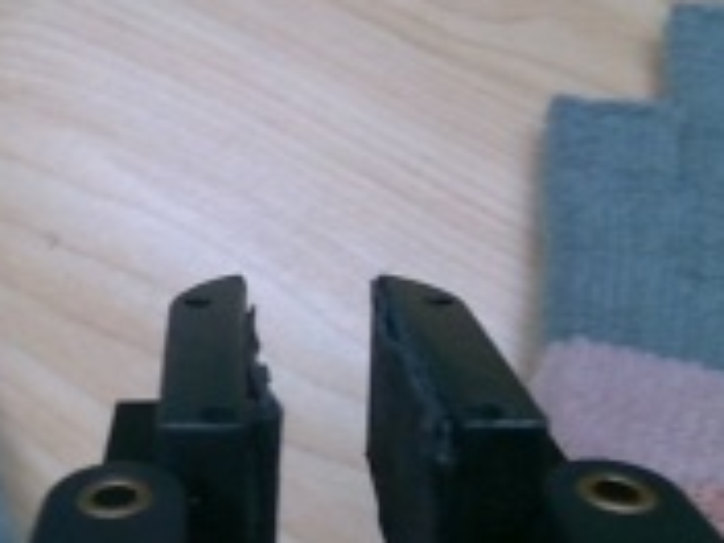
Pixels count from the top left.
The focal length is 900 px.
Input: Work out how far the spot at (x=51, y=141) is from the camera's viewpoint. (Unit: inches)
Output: Around 8.4 in.
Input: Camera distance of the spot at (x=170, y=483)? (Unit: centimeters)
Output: 7.0 cm.
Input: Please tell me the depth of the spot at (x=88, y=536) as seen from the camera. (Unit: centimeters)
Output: I'd say 6.3 cm.
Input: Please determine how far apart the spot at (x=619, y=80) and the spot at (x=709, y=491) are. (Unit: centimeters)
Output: It comes to 10.7 cm.
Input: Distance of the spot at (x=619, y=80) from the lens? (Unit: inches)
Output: Somewhere near 9.1 in.
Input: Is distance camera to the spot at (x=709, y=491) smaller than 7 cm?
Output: no
